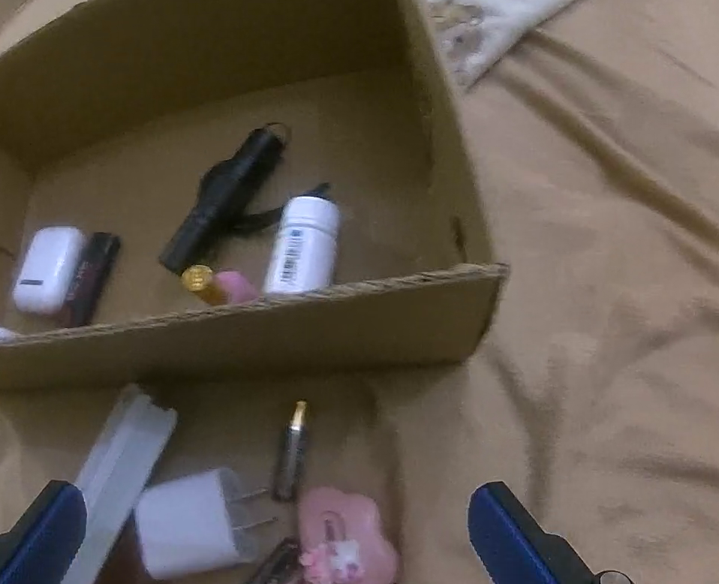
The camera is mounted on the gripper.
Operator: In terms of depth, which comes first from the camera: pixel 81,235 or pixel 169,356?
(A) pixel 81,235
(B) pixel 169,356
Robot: B
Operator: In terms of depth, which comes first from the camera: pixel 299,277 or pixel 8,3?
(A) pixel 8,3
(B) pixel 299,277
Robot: B
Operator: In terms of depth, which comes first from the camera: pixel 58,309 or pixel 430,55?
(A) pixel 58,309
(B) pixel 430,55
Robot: B
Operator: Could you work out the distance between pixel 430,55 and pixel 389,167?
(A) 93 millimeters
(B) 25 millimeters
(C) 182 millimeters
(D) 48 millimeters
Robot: A
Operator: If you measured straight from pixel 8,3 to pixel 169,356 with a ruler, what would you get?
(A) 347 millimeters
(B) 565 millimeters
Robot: A
